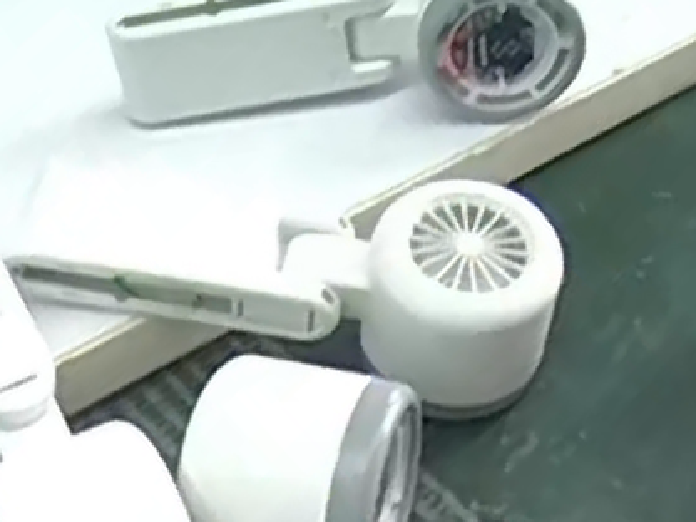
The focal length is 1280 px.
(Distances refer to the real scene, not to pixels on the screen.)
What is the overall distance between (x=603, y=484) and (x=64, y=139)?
0.231 meters

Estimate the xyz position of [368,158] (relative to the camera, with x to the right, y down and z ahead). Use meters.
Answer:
(0.008, -0.039, 0.482)

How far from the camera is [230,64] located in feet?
1.515

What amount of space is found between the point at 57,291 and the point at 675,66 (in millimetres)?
267

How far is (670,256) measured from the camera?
1.497 ft

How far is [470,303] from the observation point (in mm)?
369

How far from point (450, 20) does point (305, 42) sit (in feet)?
0.174

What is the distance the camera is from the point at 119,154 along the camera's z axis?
47.8cm

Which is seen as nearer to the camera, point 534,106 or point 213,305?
point 213,305

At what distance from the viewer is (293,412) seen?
1.138 ft

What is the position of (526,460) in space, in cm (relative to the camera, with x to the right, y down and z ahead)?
(5.4, 6.1, 39.0)

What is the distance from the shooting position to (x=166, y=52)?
0.457 metres

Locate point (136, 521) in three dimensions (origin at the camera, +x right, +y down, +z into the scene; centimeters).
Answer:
(-5.4, 6.6, 32.3)

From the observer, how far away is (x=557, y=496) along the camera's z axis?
381 millimetres

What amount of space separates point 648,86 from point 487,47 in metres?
0.089

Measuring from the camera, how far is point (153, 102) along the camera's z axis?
470 millimetres

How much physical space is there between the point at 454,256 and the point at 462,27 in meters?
0.109

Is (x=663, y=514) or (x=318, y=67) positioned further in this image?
(x=318, y=67)

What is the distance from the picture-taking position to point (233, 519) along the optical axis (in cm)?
33.0

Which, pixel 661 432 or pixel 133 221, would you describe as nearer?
pixel 661 432

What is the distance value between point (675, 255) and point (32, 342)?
9.17 inches
